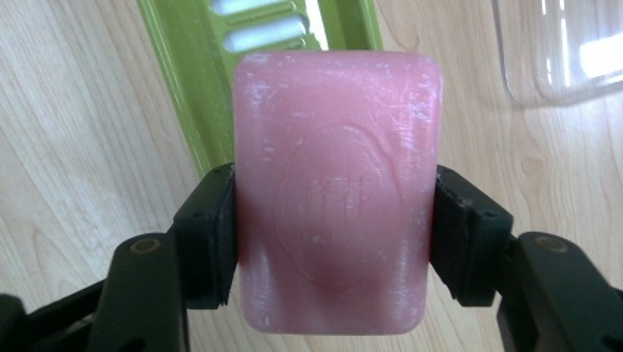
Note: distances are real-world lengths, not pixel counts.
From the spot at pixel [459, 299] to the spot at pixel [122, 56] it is 18 cm.
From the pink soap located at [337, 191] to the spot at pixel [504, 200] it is 16 cm.
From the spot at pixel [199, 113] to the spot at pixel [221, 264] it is 8 cm.
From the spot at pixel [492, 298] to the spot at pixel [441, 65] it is 14 cm.
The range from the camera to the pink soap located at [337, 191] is 8 cm.
